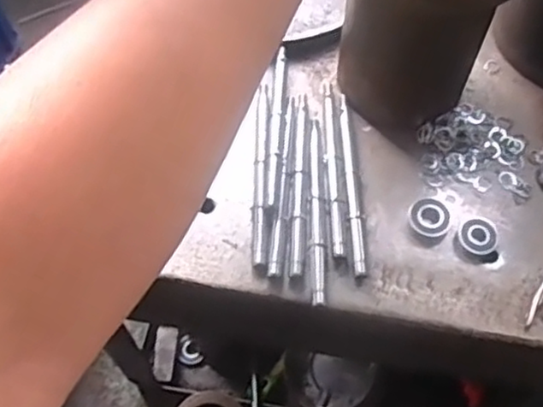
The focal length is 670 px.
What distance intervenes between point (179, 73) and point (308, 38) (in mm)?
352

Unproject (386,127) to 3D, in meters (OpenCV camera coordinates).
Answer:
(0.098, -0.065, 0.558)

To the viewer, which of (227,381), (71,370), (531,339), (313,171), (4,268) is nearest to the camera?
(4,268)

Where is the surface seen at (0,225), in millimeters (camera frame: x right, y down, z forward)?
(-85, 7, 217)

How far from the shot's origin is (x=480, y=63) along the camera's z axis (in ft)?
1.953

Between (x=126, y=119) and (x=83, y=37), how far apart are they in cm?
4.7

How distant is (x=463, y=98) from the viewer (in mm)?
579

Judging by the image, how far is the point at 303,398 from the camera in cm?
86.5

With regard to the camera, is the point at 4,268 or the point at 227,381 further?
the point at 227,381

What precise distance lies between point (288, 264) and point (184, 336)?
1.478ft

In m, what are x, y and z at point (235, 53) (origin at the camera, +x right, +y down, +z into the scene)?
(-0.015, -0.065, 0.286)

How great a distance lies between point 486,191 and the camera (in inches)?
21.11

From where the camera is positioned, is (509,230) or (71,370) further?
(509,230)

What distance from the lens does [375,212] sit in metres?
0.526

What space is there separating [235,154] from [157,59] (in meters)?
0.291

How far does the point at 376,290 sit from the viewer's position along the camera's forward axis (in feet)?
1.625

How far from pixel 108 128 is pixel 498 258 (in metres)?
0.363

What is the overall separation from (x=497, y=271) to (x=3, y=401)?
0.380 m

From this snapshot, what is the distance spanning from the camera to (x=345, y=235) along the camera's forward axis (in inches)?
19.91

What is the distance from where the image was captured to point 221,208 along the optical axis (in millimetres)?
529

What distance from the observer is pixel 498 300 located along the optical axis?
492 mm

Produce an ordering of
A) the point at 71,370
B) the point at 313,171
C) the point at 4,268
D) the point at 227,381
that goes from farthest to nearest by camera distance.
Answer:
the point at 227,381
the point at 313,171
the point at 71,370
the point at 4,268

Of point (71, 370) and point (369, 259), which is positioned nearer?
point (71, 370)
